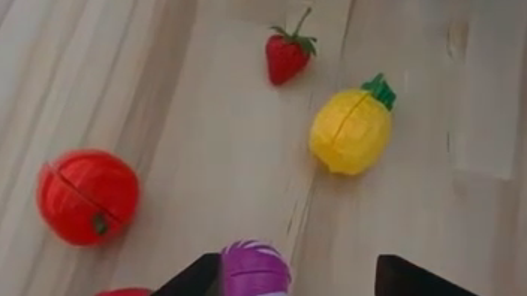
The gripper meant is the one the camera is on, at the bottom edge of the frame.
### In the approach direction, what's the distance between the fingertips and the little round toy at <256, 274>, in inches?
5.5in ahead.

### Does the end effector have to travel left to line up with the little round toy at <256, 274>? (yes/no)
yes

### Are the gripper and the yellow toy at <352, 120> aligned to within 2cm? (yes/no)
no

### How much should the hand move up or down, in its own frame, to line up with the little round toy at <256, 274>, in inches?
You'd move 2.9in down.

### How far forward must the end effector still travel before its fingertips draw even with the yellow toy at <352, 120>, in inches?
Roughly 7.9in.

